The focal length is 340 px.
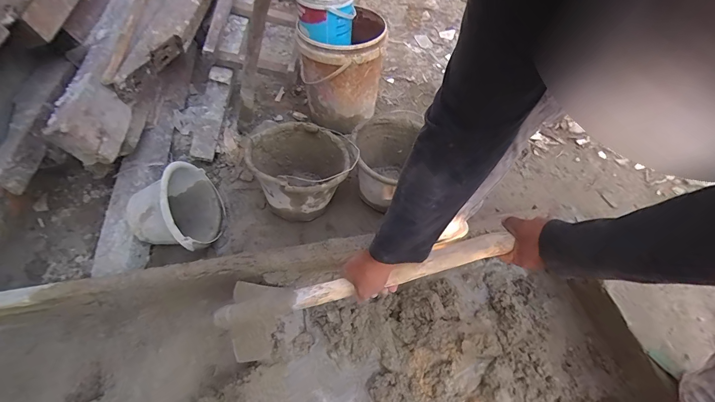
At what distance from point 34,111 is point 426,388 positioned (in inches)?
53.21

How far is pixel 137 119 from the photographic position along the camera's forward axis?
1.125m

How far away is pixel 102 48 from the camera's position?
105.3 centimetres

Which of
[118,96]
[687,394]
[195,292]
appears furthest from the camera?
[118,96]

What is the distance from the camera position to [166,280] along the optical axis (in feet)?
2.892

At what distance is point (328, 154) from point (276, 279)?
428mm

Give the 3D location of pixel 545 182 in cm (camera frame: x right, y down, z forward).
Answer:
(69.3, -6.8, 124.2)

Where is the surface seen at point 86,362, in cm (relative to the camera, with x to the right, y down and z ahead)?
(-71.7, 42.7, 89.0)

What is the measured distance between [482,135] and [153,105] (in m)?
1.269

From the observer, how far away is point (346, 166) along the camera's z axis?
3.235 feet

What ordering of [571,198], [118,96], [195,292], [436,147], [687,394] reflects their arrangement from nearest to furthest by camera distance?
[436,147] < [687,394] < [195,292] < [118,96] < [571,198]

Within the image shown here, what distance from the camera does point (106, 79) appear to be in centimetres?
99.7

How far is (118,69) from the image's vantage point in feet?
3.349

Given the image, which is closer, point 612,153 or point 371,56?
point 371,56

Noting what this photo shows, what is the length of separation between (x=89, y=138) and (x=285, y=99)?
0.757 m

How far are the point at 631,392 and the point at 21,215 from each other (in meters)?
1.820

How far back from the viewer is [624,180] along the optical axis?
1227 mm

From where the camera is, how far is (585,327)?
0.913m

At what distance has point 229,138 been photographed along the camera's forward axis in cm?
128.5

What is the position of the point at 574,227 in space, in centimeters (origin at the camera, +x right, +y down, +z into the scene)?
(28.9, 3.6, 44.8)

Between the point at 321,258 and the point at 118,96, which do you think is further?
the point at 118,96

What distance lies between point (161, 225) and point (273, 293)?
37.0 cm

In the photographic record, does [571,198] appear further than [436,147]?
Yes
